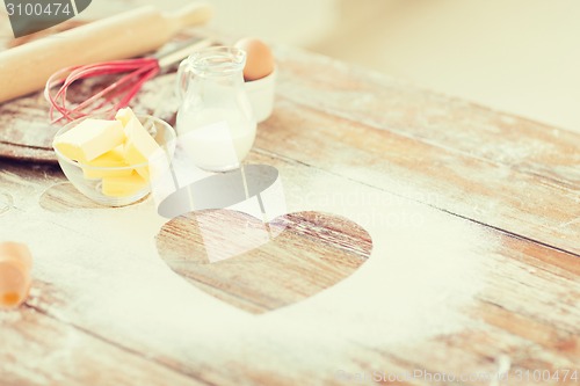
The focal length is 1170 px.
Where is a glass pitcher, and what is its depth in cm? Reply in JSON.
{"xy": [215, 109], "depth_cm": 108.4}
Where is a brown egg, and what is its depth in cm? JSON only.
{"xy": [255, 58], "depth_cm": 113.2}
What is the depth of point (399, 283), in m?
0.950
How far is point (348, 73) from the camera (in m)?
1.281
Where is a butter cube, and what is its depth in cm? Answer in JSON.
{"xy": [89, 139], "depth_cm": 98.5}
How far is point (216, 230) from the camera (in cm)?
100.4
